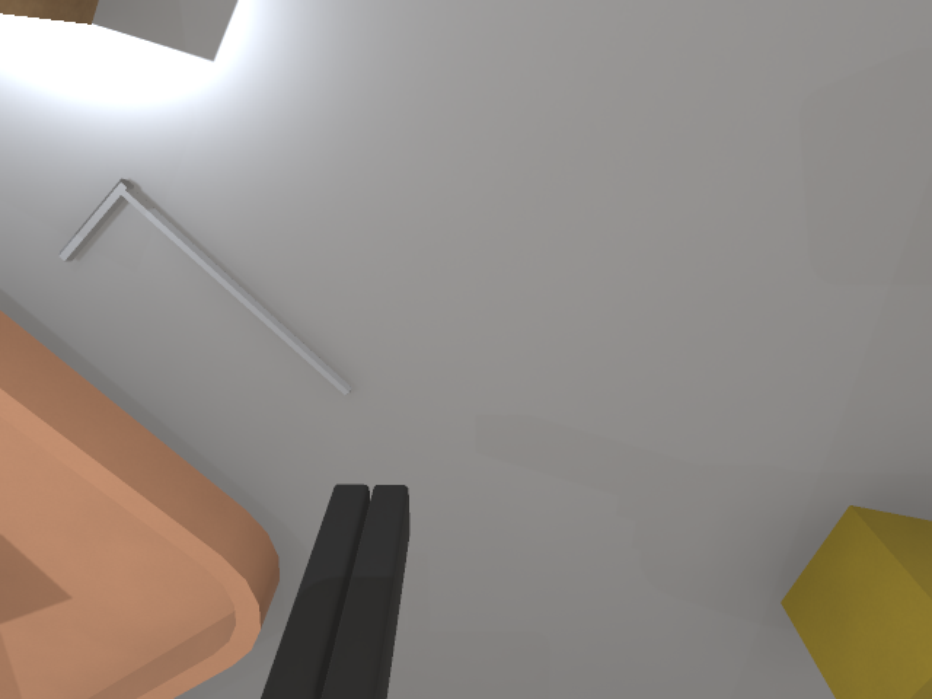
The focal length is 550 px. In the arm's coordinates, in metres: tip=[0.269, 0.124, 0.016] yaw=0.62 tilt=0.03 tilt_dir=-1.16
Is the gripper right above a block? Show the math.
Block: at (870, 606)
Going straight down, the gripper lands at: (398, 399)
Offset right in the image ≈ 0.128 m
Offset up in the image ≈ -0.048 m
Image right, in the arm's axes = (cos(yaw), sin(yaw)) = (cos(0.62), sin(0.62)) = (0.814, 0.581)
Image up, in the arm's axes = (-sin(yaw), cos(yaw)) = (-0.581, 0.814)
Move = offset right * image right + offset up * image up = 0.128 * (0.814, 0.581) + (-0.048) * (-0.581, 0.814) = (0.132, 0.035) m
Goal = tip + move = (0.269, 0.124) + (0.132, 0.035) = (0.401, 0.159) m
Length of the move = sqrt(0.132^2 + 0.035^2) = 0.137 m
Lined up (within 0.02 m)? 0.137 >= 0.02, so no
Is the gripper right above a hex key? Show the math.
Hex key: at (200, 258)
Going straight down, the gripper lands at: (398, 399)
Offset right in the image ≈ -0.044 m
Offset up in the image ≈ 0.039 m
Image right, in the arm's axes = (cos(yaw), sin(yaw)) = (cos(0.62), sin(0.62)) = (0.814, 0.581)
Image up, in the arm's axes = (-sin(yaw), cos(yaw)) = (-0.581, 0.814)
Move = offset right * image right + offset up * image up = -0.044 * (0.814, 0.581) + 0.039 * (-0.581, 0.814) = (-0.058, 0.006) m
Goal = tip + move = (0.269, 0.124) + (-0.058, 0.006) = (0.211, 0.130) m
Length of the move = sqrt((-0.058)^2 + 0.006^2) = 0.058 m
Lined up (within 0.02 m)? 0.058 >= 0.02, so no
